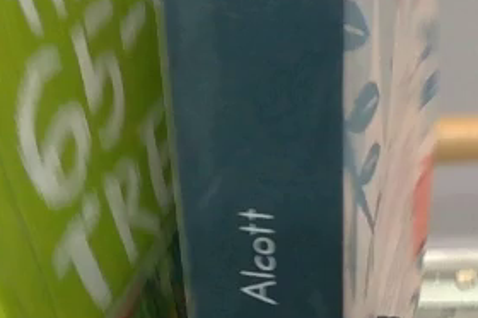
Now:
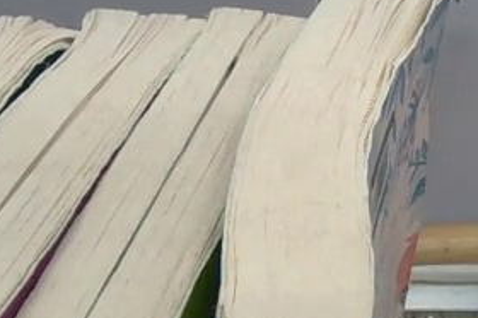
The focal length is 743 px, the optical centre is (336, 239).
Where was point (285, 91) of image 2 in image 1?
out of view
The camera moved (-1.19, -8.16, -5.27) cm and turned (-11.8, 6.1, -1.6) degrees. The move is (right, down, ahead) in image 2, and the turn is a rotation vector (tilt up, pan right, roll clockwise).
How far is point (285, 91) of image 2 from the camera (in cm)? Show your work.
In image 1: out of view, so can't triangulate
Depth ≈ 14.2 cm
